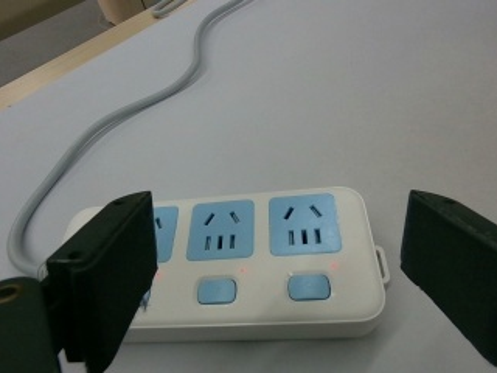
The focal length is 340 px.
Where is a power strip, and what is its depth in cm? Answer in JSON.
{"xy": [272, 274], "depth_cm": 15.8}
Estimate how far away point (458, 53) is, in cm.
28.1
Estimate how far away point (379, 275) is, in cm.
15.1
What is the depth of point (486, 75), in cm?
25.9
